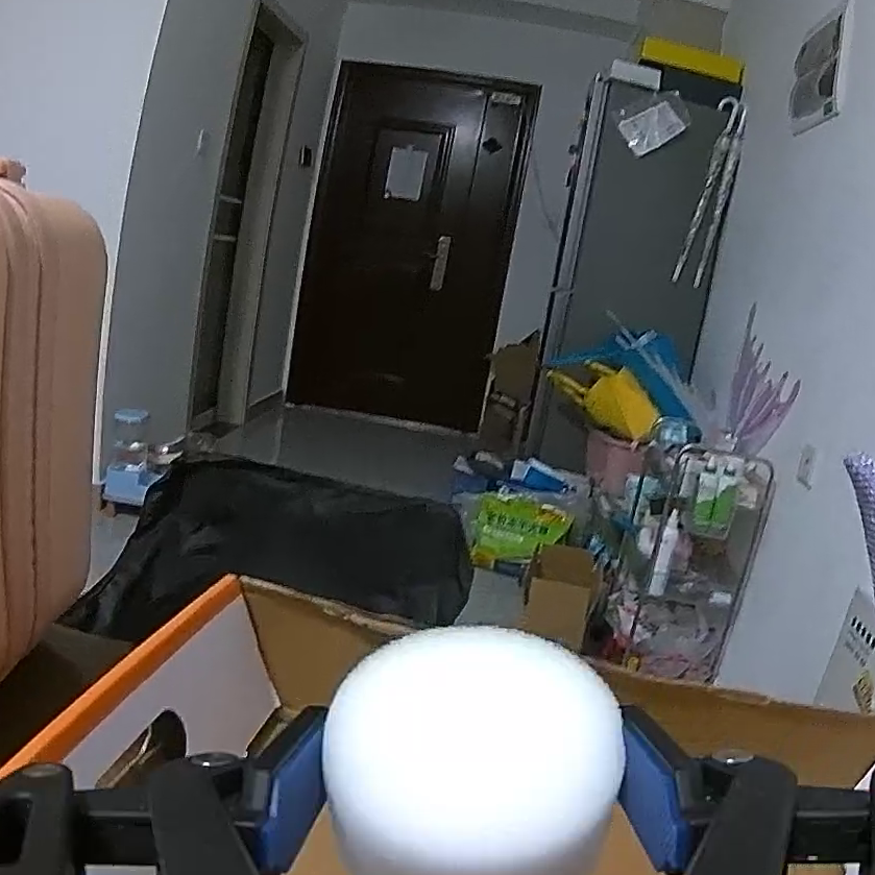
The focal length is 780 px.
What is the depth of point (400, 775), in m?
0.117
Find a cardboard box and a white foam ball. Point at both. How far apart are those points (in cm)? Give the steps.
Cardboard box: pixel (314, 630), depth ~ 34.9 cm
White foam ball: pixel (476, 766), depth ~ 11.7 cm
Gap in the image plane ~ 7.4 cm
Depth gap = 34.9 - 11.7 = 23.2 cm
Distance = sqrt(gap in the image plane**2 + depth gap**2) = sqrt(7.4**2 + 23.2**2) = 24.4 cm
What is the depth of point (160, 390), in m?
2.891
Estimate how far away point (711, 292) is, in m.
2.617
